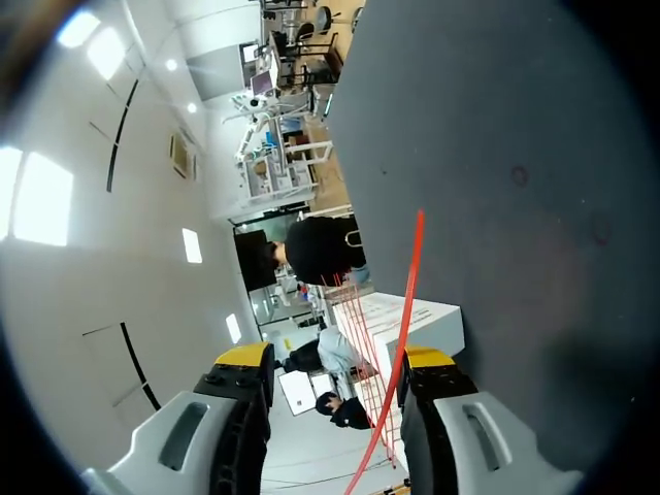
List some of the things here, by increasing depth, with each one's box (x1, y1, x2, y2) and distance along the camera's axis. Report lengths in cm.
- white box: [333, 292, 464, 385], 22.2 cm
- black monitor: [251, 72, 273, 96], 164.5 cm
- black chair: [287, 65, 338, 88], 173.4 cm
- black monitor: [234, 230, 276, 292], 218.1 cm

